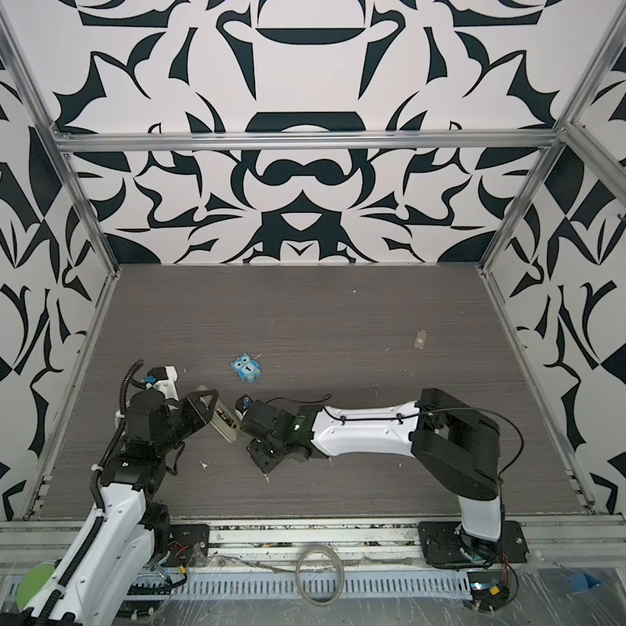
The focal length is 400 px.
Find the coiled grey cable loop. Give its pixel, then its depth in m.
(298, 584), 0.723 m
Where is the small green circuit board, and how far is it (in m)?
(488, 591), 0.715 m
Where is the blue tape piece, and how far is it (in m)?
(582, 582), 0.687 m
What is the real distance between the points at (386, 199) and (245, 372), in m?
0.61
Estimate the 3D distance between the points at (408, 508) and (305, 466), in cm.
22.3
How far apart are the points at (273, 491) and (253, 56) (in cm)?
90.7
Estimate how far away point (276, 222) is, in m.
1.15
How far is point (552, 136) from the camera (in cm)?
93.8
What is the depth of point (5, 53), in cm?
78.7
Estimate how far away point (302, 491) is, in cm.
82.4
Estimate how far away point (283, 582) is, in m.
0.72
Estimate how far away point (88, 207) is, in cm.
108.5
